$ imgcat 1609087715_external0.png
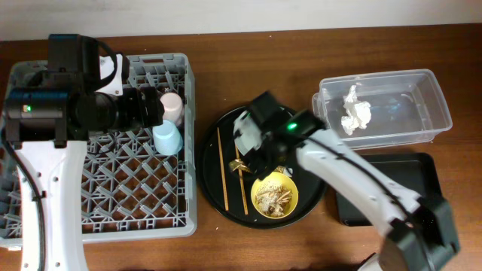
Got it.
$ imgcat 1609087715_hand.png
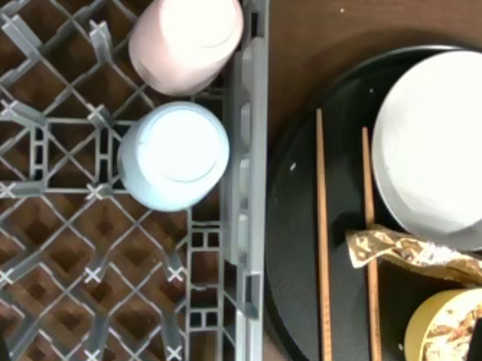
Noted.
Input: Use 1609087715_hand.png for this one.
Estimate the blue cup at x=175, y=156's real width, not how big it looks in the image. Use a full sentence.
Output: The physical width of the blue cup at x=175, y=156 comes out to 7.5 cm.
